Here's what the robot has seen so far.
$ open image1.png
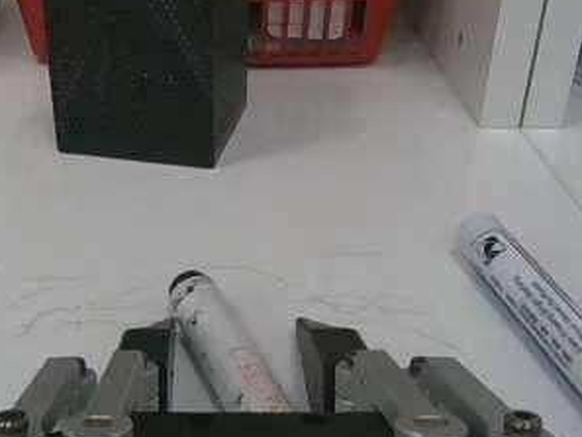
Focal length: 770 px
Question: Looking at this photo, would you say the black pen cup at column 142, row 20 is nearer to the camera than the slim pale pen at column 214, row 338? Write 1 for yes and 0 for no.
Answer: 0

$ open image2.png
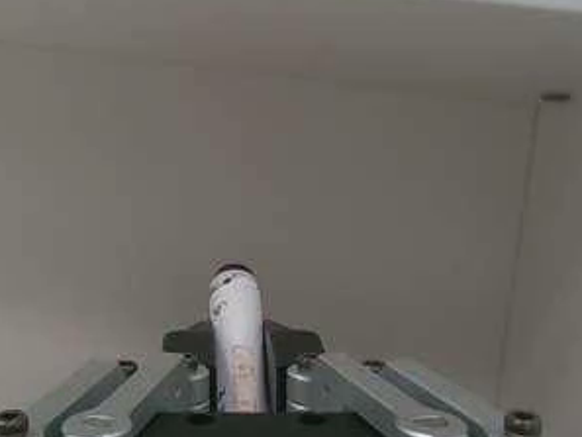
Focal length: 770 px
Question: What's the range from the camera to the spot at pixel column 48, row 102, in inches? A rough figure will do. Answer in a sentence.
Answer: The camera depth at the spot at pixel column 48, row 102 is 20 inches.

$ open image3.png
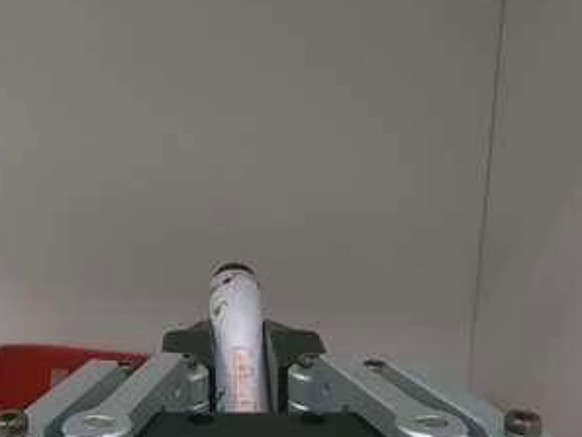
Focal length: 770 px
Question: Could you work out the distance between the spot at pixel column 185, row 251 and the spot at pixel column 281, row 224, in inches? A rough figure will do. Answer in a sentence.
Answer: A straight line from the spot at pixel column 185, row 251 to the spot at pixel column 281, row 224 would be 2 inches long.

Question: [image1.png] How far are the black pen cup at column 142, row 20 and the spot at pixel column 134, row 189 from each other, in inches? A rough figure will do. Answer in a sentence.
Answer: distance from the black pen cup at column 142, row 20 to the spot at pixel column 134, row 189 is roughly 3 inches

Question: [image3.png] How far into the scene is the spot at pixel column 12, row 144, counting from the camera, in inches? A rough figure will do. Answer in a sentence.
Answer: By my estimate, the spot at pixel column 12, row 144 is 16 inches from the camera.

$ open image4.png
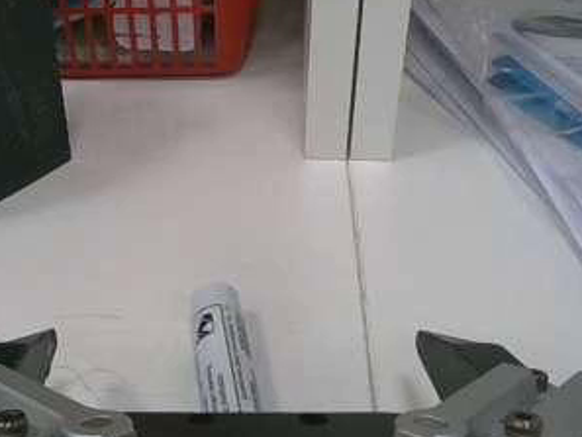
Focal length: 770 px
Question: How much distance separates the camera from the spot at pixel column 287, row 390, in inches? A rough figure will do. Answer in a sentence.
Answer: The spot at pixel column 287, row 390 is at a depth of 9 inches.

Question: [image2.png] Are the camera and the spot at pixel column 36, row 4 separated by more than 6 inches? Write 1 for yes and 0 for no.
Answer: 1

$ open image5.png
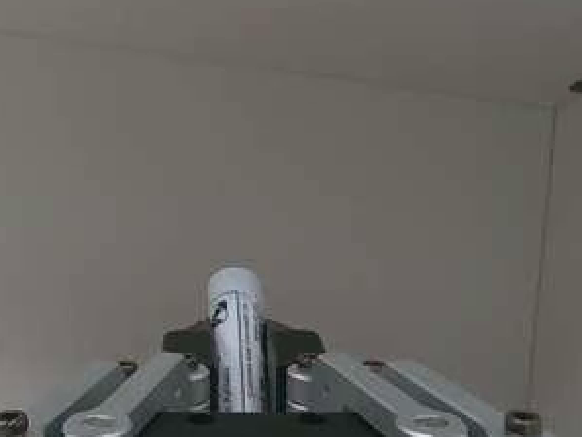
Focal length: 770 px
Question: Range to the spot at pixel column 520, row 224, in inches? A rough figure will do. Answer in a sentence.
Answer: Measured from the camera, the spot at pixel column 520, row 224 is 17 inches away.

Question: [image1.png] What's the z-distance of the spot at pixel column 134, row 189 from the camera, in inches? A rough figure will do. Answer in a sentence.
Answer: From where the picture was taken, the spot at pixel column 134, row 189 is about 12 inches away.

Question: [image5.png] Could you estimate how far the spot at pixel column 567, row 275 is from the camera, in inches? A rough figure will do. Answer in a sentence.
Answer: From where the picture was taken, the spot at pixel column 567, row 275 is about 16 inches away.

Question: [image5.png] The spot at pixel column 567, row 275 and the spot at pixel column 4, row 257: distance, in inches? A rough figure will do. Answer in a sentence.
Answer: The distance separating the spot at pixel column 567, row 275 and the spot at pixel column 4, row 257 is roughly 12 inches.

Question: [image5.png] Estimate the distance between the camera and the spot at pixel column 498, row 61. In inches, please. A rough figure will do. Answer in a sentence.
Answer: Relative to the camera, the spot at pixel column 498, row 61 sits at a depth of 15 inches.

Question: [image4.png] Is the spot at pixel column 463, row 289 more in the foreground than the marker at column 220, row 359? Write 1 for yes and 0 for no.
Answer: 0

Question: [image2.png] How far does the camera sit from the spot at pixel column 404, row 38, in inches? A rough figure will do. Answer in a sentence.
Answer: The distance from the camera to the spot at pixel column 404, row 38 is 14 inches.

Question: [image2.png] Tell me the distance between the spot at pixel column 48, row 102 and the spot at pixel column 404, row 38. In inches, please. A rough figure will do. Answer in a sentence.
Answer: The distance of the spot at pixel column 48, row 102 from the spot at pixel column 404, row 38 is about 11 inches.

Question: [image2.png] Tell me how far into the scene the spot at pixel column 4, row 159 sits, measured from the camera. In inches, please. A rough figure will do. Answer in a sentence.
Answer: The camera depth at the spot at pixel column 4, row 159 is 20 inches.

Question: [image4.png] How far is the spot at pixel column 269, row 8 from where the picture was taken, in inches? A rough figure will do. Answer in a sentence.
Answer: The estimated depth of the spot at pixel column 269, row 8 from the camera is 19 inches.

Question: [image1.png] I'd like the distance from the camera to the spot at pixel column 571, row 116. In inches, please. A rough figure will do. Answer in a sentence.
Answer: The depth of the spot at pixel column 571, row 116 is 15 inches.

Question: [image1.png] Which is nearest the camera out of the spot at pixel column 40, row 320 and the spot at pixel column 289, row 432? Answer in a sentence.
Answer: Of the spot at pixel column 40, row 320 and the spot at pixel column 289, row 432, the lower depth value goes to the spot at pixel column 289, row 432.

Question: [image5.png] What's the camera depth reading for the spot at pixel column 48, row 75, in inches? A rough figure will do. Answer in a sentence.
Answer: Looking through the camera, the spot at pixel column 48, row 75 is about 17 inches away.

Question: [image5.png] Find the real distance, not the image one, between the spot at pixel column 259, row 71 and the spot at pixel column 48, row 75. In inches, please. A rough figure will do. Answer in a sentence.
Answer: The distance from the spot at pixel column 259, row 71 to the spot at pixel column 48, row 75 is 5 inches.

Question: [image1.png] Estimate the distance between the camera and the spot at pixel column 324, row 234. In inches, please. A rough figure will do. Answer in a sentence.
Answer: The image puts the spot at pixel column 324, row 234 at a depth of 11 inches.

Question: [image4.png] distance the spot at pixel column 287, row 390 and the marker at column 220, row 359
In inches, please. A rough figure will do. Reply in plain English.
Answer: Straight-line distance, the spot at pixel column 287, row 390 to the marker at column 220, row 359: 1 inch.

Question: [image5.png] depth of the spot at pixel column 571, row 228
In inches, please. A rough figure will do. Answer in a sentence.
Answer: The distance from the camera to the spot at pixel column 571, row 228 is 16 inches.

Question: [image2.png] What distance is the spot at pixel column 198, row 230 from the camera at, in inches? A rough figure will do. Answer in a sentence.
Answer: The spot at pixel column 198, row 230 is at a depth of 20 inches.

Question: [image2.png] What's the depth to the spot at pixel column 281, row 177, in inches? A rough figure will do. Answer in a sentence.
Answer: Measured from the camera, the spot at pixel column 281, row 177 is 20 inches away.

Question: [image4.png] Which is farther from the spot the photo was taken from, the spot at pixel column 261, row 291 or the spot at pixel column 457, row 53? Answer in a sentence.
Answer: Of the pair the spot at pixel column 261, row 291 and the spot at pixel column 457, row 53, the one farther out is the spot at pixel column 457, row 53.

